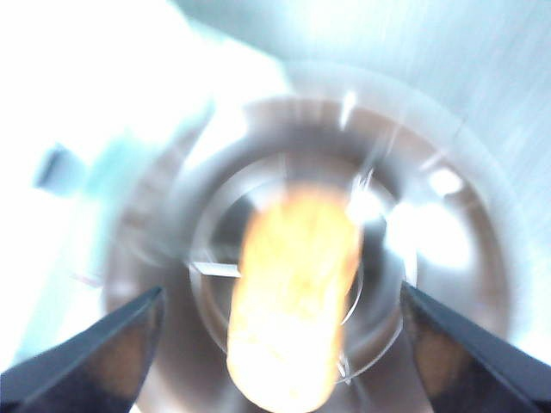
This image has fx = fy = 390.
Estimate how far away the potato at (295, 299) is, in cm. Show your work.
Physical size ≈ 4.5 cm
Opposite edges: (234, 288), (346, 309)
Size in pixels = √((346 - 234)² + (309 - 288)²) = 114 px
Depth = focal length · physical size / size in pixels = 390 · 4.5 / 114 = 15.4 cm
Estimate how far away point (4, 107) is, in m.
0.18
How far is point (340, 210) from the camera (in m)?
0.15
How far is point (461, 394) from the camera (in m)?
0.09
